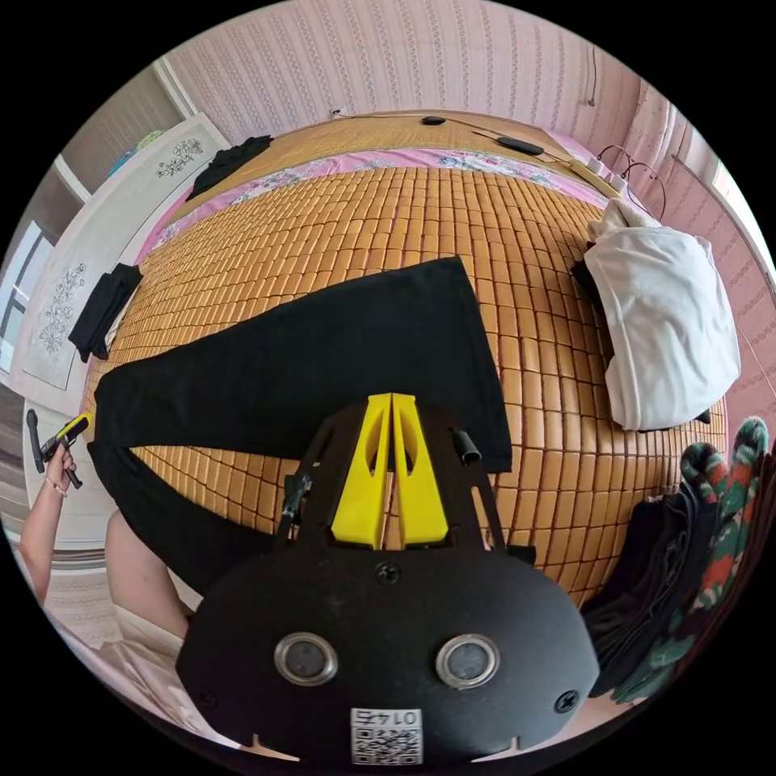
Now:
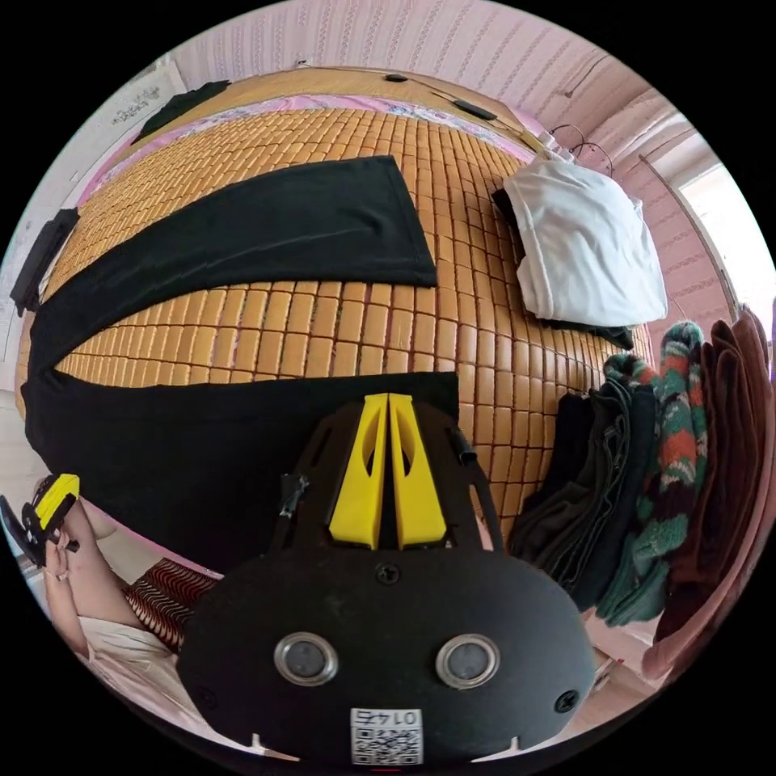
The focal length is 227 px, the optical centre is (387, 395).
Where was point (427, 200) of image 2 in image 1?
[505, 288]
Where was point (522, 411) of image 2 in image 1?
[597, 527]
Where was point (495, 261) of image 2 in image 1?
[581, 358]
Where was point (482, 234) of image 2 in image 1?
[567, 325]
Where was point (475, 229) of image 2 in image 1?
[559, 319]
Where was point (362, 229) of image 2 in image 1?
[444, 344]
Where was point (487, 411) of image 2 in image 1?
[563, 534]
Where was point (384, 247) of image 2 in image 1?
[468, 367]
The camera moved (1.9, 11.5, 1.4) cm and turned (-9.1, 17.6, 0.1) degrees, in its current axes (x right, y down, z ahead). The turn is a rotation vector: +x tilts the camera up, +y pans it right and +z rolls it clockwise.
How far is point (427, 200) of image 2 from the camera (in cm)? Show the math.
Same point in image 1: (505, 288)
Lens distortion: too large to triangulate
Depth ≈ 29.6 cm
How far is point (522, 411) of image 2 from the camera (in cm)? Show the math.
Same point in image 1: (597, 527)
Lens distortion: too large to triangulate
Depth ≈ 28.4 cm
